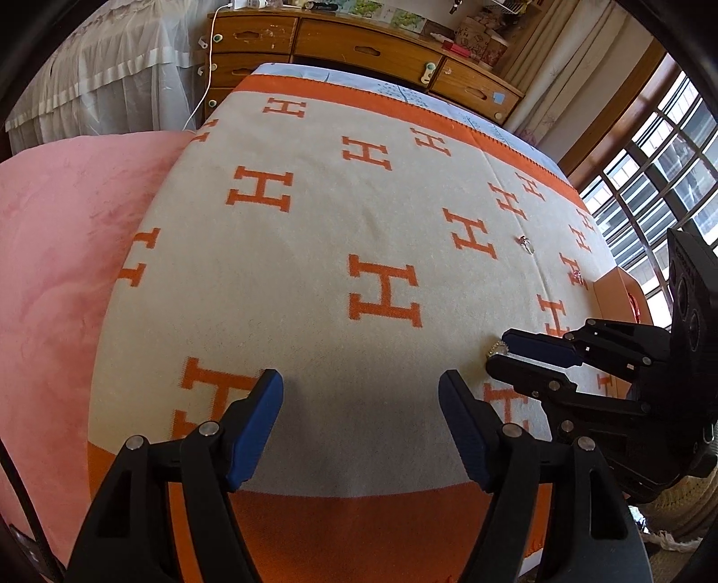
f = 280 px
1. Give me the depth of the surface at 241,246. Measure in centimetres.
Approximately 15.6 cm.
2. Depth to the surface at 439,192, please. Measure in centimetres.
Approximately 23.5 cm.
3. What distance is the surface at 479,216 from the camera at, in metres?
Approximately 0.237 m.
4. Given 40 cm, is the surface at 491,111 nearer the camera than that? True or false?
False.
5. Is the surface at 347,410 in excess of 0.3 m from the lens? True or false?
False.
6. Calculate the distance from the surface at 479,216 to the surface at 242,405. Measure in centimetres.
Approximately 24.9 cm.
